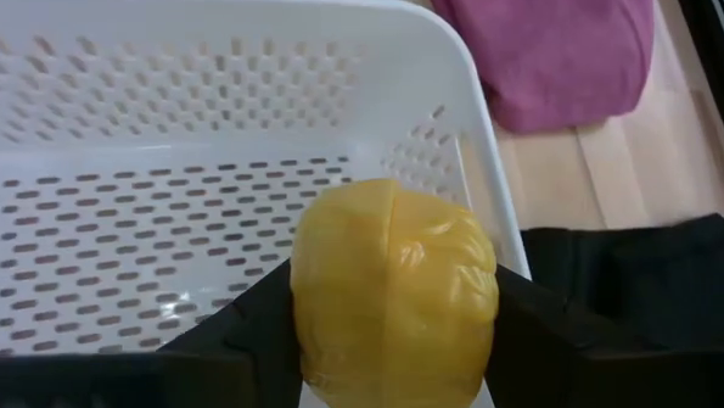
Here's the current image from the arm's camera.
Comparing the spot at pixel 318,219 and the spot at pixel 170,273, the smaller distance from the camera belongs to the spot at pixel 318,219.
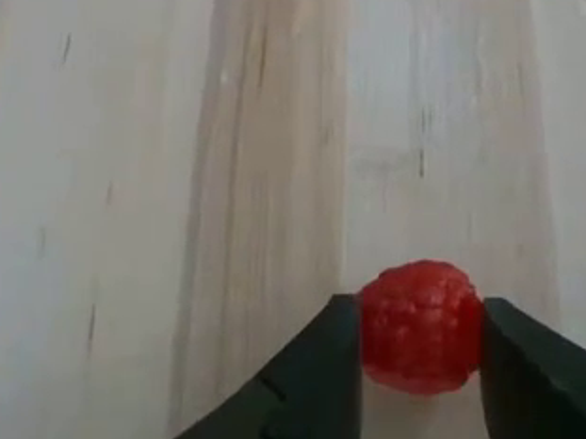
Comparing the spot at pixel 213,25 and the spot at pixel 368,428, the smaller distance from the camera belongs to the spot at pixel 368,428.
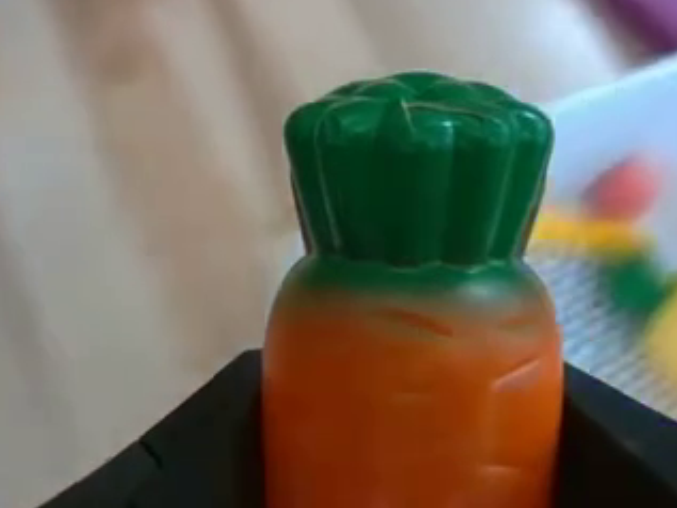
Comparing the spot at pixel 603,173 and the spot at pixel 306,171, the smaller distance from the camera belongs to the spot at pixel 306,171.
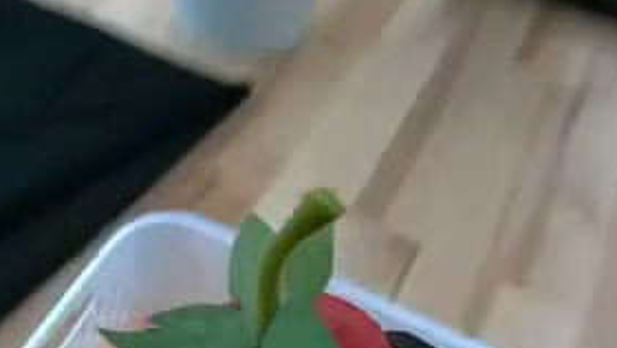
Comparing the spot at pixel 463,3 and the spot at pixel 87,40, the smaller distance from the camera belongs to the spot at pixel 87,40.
